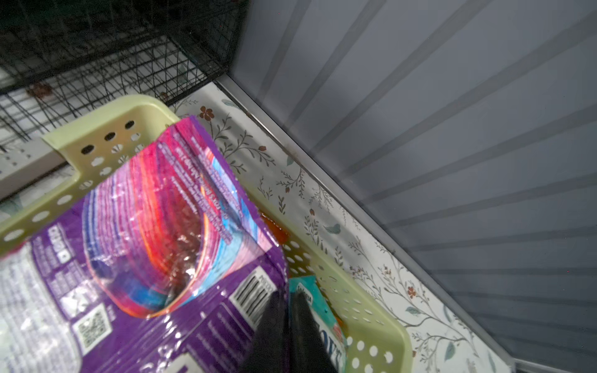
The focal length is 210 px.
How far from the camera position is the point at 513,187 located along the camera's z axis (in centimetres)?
20.7

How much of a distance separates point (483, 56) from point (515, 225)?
183mm

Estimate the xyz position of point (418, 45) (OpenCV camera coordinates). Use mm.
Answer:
(110, -109, 177)

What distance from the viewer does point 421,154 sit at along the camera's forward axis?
0.777ft

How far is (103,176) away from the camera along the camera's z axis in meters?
0.157

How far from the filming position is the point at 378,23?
0.182 m

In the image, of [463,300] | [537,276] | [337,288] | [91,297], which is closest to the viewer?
[91,297]

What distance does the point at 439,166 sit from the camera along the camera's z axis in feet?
0.769

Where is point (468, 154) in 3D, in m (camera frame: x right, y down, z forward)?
(0.180, -0.027, 0.211)

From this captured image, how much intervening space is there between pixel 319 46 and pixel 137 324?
0.251 metres

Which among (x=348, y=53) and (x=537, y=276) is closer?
(x=348, y=53)

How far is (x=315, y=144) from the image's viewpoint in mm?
313

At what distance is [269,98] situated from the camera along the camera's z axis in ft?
0.993

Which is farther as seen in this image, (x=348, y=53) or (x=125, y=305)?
(x=348, y=53)

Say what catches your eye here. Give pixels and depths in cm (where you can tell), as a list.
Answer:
- teal bag [320,309]
- basket [365,323]: 21.8 cm

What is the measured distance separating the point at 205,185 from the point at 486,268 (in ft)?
1.258

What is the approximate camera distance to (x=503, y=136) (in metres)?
0.186

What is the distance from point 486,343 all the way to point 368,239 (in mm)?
271
